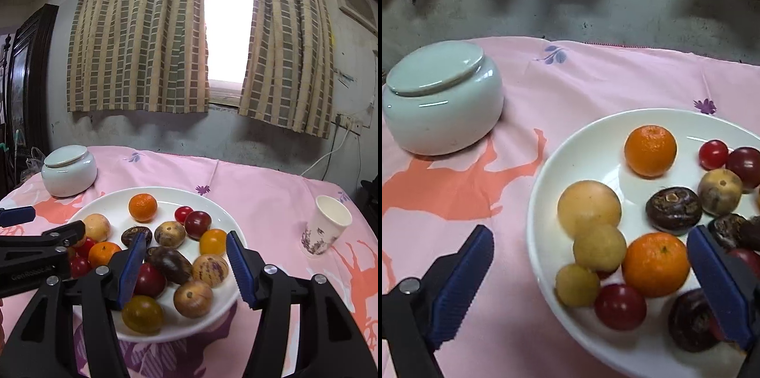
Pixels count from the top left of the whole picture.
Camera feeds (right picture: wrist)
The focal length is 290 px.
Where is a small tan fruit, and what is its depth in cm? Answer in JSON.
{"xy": [599, 248], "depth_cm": 15.0}
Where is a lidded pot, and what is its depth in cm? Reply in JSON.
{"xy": [442, 101], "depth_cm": 23.3}
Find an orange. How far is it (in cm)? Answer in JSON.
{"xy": [655, 264], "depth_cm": 16.0}
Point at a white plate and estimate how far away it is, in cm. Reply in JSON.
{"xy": [541, 265], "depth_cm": 16.3}
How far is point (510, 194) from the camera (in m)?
0.235
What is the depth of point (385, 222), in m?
0.201
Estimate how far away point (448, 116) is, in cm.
23.9
